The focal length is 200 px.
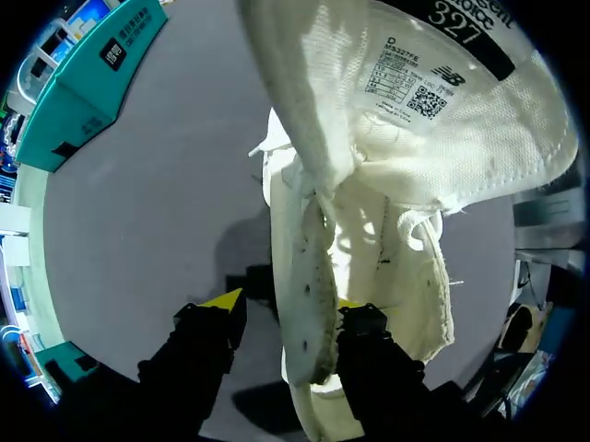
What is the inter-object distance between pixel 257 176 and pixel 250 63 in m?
0.15

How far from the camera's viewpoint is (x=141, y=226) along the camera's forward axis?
162mm

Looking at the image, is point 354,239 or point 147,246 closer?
point 354,239

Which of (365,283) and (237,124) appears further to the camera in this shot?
(237,124)

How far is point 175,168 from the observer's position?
16.6 cm

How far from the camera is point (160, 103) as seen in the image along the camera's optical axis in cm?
17.4

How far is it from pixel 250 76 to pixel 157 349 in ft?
1.09

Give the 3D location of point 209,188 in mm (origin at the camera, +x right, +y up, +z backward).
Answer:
(-70, 29, -164)

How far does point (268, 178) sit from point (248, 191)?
21 millimetres

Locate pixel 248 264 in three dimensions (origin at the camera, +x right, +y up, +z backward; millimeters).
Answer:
(-33, -37, -158)

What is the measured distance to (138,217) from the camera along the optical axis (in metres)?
0.16

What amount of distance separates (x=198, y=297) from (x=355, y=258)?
0.14 m

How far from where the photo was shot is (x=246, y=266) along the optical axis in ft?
0.52

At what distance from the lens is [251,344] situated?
151mm

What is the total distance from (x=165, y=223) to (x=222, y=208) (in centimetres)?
6.3

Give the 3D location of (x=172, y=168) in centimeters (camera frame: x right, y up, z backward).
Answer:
(-11.6, 5.2, -16.6)

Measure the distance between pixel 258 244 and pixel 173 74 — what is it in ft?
0.86

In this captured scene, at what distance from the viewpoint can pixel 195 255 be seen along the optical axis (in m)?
0.16

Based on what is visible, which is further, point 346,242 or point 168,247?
point 168,247

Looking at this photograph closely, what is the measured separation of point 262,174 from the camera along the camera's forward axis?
0.536ft

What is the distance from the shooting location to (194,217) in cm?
16.2
